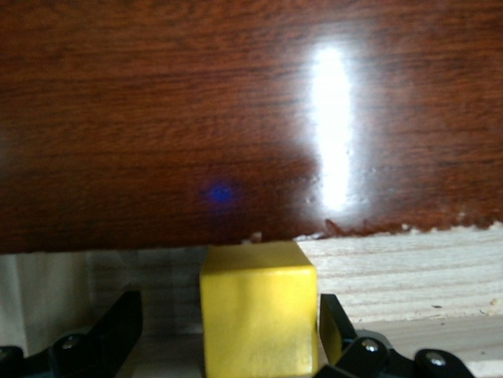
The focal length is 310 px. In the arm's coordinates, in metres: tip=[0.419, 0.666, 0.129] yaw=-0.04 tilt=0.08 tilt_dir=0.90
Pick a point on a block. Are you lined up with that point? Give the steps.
Block: pixel (258, 307)
Where the gripper would land: (233, 301)
Gap right in the image ~ 0.011 m
Gap up in the image ~ 0.010 m
Image right, in the arm's axes = (cos(yaw), sin(yaw)) = (cos(-0.04), sin(-0.04)) = (0.999, -0.040)
Image up, in the arm's axes = (-sin(yaw), cos(yaw)) = (0.040, 0.999)
Move = gap right * image right + gap up * image up = 0.011 * (0.999, -0.040) + 0.010 * (0.040, 0.999) = (0.011, 0.010) m
Goal = tip + move = (0.419, 0.666) + (0.011, 0.010) = (0.430, 0.676) m
Length of the move = sqrt(0.011**2 + 0.010**2) = 0.015 m
Lined up (within 0.02 m)? 0.015 < 0.02, so yes
